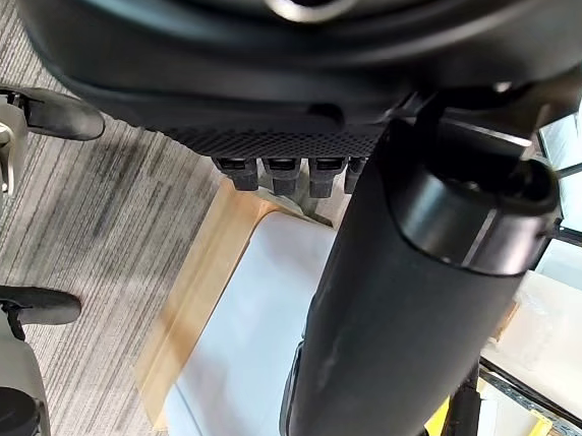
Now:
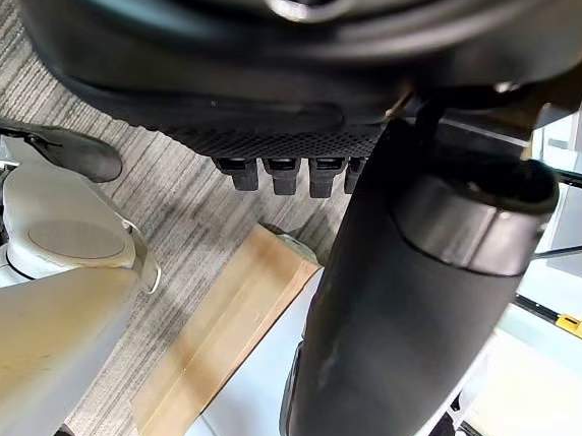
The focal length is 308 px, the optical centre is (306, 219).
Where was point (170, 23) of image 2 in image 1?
on the gripper
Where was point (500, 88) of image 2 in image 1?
on the gripper
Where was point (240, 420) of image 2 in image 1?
[213, 366]
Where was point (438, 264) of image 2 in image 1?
on the gripper
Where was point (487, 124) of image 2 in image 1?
on the gripper
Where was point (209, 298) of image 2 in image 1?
[189, 259]
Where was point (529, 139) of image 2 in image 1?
on the gripper
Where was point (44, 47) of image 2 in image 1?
on the gripper
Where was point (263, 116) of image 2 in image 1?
on the gripper
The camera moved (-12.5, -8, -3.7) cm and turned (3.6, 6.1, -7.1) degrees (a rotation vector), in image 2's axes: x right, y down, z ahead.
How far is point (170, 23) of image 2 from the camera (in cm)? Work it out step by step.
Match in image 1: it moves with the camera, so can't triangulate
Depth by eye ~ 4.3 cm
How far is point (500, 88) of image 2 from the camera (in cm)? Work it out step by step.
Match in image 1: it moves with the camera, so can't triangulate
Depth by eye ~ 5.4 cm
